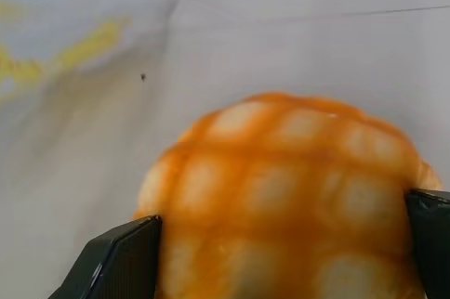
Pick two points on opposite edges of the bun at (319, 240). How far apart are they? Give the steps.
Actual size: about 6.1 cm
Opposite edges: (160, 266), (408, 227)
Size in the image = sqrt((408 - 160)^2 + (266 - 227)^2) = 251 px
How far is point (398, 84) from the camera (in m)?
0.14
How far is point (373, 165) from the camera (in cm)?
8.7
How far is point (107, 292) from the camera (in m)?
0.07
